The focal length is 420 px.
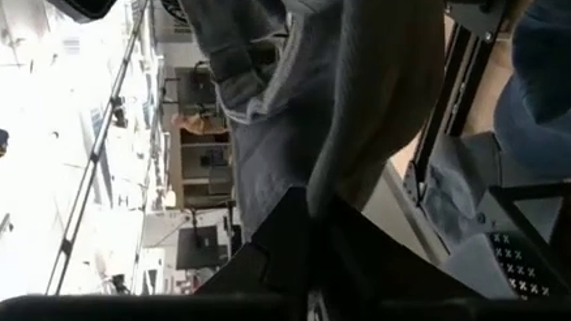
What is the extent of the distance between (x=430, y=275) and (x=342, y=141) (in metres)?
0.038

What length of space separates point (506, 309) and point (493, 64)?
617 millimetres

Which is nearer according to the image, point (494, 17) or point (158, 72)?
point (494, 17)

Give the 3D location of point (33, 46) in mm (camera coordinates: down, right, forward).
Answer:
(-1143, -2528, 4106)

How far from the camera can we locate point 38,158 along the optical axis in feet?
12.932

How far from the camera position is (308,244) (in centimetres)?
7.5

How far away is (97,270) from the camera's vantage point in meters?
4.689

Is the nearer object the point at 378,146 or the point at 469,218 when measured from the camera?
the point at 378,146

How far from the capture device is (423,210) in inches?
29.08

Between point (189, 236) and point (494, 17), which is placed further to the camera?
point (189, 236)

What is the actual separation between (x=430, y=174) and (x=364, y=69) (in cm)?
60.0

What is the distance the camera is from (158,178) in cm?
530.2

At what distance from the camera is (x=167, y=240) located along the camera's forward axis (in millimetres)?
4814

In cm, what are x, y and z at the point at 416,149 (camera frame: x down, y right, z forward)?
(-2.1, 23.7, 76.6)

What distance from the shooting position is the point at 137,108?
5.200m

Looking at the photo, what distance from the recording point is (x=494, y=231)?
35.6 centimetres

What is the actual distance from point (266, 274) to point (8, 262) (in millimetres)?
3982
